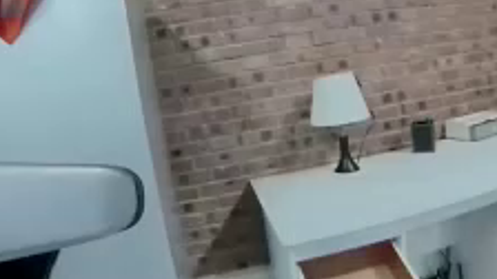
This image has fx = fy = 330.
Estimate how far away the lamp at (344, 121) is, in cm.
114.3
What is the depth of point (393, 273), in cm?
84.4
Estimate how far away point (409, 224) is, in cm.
75.1
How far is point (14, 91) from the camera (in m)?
0.652
